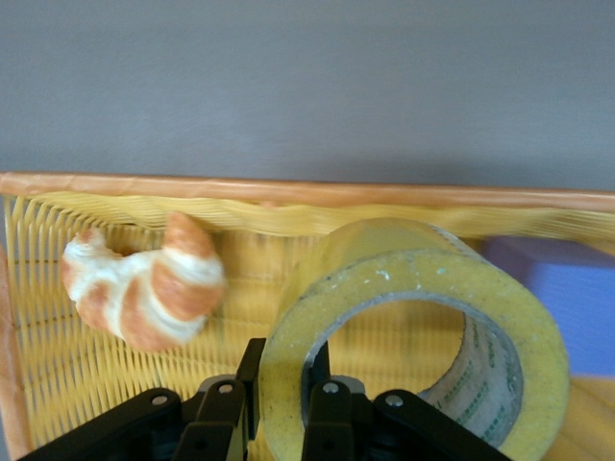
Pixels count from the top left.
Looking at this photo, what's the depth of the point at (228, 233), in centimetres?
25.5cm
Compare the point at (405, 72) with the point at (314, 411): which one is closer to the camera?
the point at (314, 411)
Camera distance of the point at (359, 97), in centimetres?
23.8cm
does the point at (171, 77) sit further than 30cm away from the lens
Yes or no?
no
Let me know the depth of the point at (533, 212). Give it in centimetres.
19.2cm
Can you tell how far the point at (103, 107) is from the camera, in centimetres?
24.7cm
